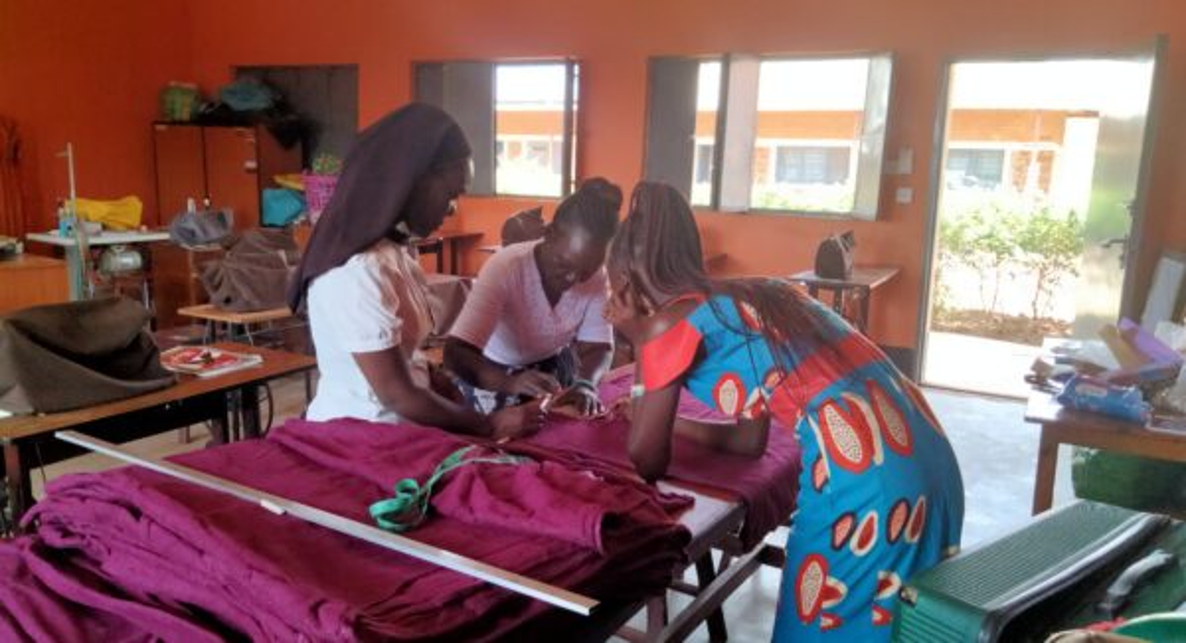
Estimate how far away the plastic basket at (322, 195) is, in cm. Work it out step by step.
Endpoints: (312, 173), (312, 224)
Actual size ≈ 38.9 cm
Apparent size = 224 − 173 = 51 px
Focal length ≈ 870 px
Distance = focal length × actual size / apparent size = 870 × 38.9 / 51 = 663.6 cm
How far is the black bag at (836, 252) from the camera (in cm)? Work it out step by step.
Endpoints: (845, 231), (844, 280)
Actual size ≈ 27.7 cm
Apparent size = √((845 − 844)² + (280 − 231)²) = 49 px
Distance = focal length × actual size / apparent size = 870 × 27.7 / 49 = 491.8 cm
